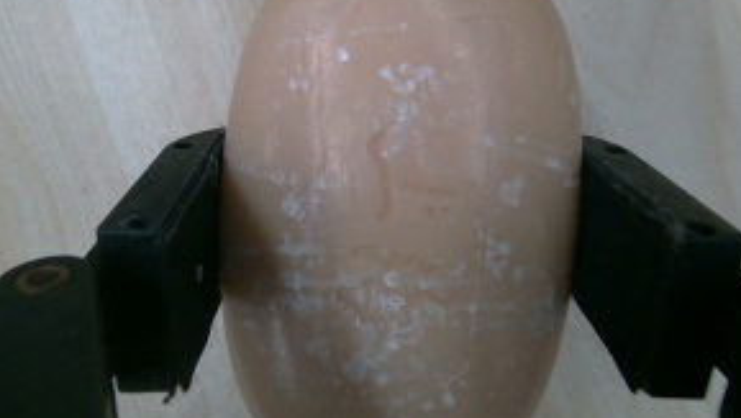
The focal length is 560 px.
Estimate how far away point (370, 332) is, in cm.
6.8
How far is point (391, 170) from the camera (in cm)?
6.8
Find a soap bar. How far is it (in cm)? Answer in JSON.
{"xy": [406, 124], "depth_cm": 6.7}
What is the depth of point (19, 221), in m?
0.144
